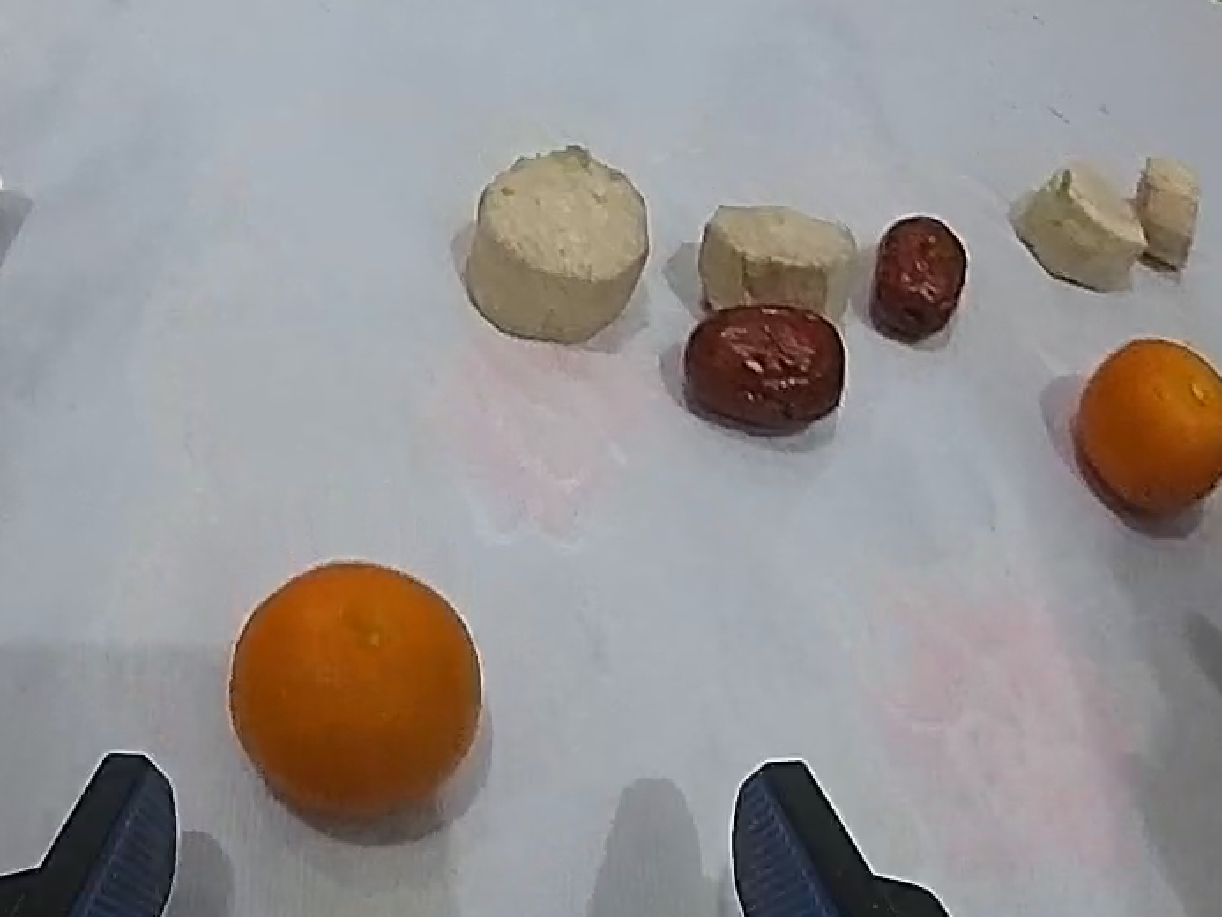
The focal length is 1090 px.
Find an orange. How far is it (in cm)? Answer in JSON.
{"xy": [351, 679], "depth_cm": 12.5}
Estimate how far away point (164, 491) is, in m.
0.166
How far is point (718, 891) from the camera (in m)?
0.139
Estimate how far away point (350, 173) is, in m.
0.211
